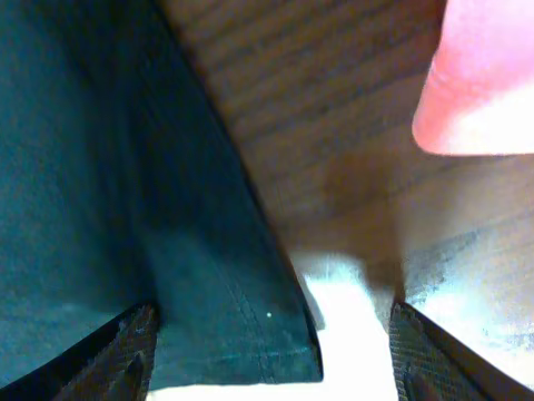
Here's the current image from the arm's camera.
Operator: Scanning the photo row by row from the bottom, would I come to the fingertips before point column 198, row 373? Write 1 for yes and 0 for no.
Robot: 0.
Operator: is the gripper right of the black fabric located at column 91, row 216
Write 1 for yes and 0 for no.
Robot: 1
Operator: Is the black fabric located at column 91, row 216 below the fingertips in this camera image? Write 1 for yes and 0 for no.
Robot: 0.
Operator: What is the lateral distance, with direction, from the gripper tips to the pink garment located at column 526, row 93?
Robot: I'd say 4.1cm to the right.
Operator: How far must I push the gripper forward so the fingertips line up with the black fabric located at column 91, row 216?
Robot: 0.8cm forward.
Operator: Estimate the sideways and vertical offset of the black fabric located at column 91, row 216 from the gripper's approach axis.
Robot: It's 4.5cm to the left and 2.9cm up in the gripper's frame.
